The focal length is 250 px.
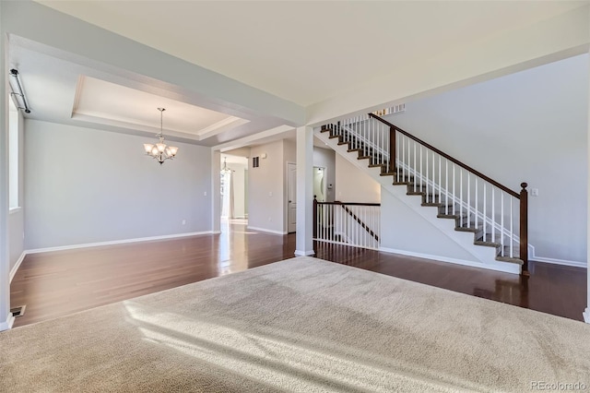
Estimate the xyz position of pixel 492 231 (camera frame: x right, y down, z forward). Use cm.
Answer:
(336, 59, 431)

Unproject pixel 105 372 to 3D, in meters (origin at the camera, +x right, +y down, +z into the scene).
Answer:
(-1.18, 1.10, 1.58)

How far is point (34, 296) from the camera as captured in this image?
279cm

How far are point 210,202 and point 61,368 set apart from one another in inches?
243

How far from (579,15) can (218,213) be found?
759 cm

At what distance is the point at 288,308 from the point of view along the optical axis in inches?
98.3

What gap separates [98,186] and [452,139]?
24.5ft

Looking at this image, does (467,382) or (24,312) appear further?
(24,312)

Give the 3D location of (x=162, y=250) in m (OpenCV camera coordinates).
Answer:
(-2.68, 1.09, 5.14)

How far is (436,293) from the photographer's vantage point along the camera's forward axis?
9.45ft

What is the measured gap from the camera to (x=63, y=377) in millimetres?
1535

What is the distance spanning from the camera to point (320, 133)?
587 cm

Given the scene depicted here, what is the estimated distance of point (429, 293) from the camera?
9.45 ft

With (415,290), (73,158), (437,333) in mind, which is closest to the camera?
(437,333)

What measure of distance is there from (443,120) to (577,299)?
347cm

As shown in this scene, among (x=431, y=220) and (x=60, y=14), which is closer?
(x=60, y=14)

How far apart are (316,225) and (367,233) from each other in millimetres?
1230

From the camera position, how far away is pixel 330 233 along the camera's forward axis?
6.23 meters

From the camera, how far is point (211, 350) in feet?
5.98

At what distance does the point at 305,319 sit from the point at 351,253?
284cm

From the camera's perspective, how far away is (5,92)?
213cm

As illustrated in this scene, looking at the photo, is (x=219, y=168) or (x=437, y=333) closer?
(x=437, y=333)

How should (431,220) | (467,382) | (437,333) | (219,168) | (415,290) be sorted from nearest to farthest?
1. (467,382)
2. (437,333)
3. (415,290)
4. (431,220)
5. (219,168)
